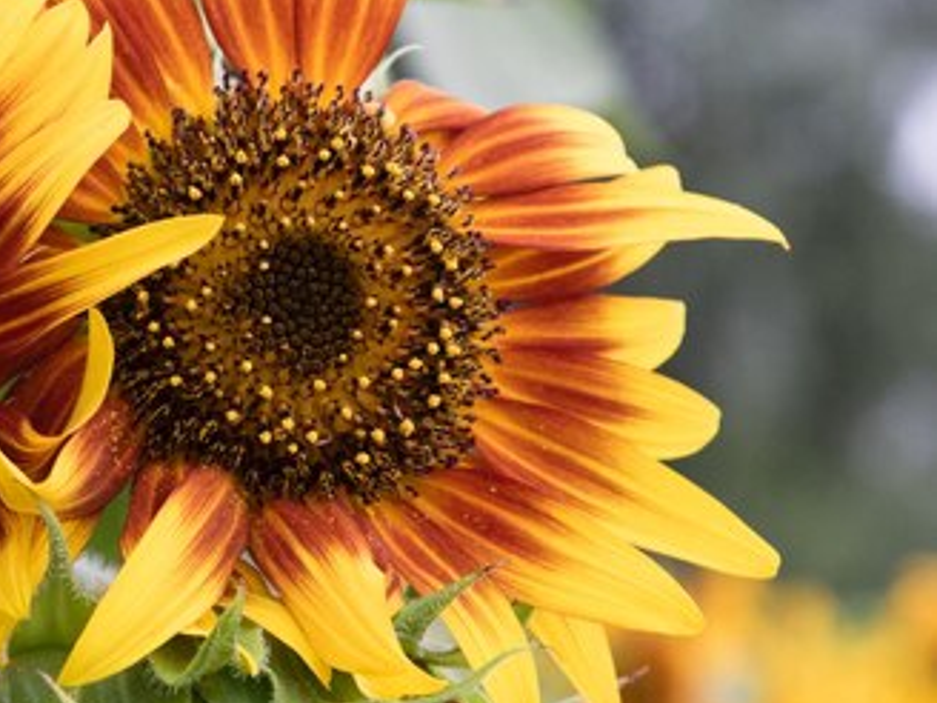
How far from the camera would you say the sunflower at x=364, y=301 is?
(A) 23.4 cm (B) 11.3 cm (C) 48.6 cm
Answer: (C)
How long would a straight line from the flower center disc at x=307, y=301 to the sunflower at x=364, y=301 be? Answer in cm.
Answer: 0.8 cm
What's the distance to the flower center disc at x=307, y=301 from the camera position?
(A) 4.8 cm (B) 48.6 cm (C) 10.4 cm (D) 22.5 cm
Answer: (B)
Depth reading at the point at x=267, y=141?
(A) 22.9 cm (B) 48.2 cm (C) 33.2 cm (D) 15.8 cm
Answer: (B)
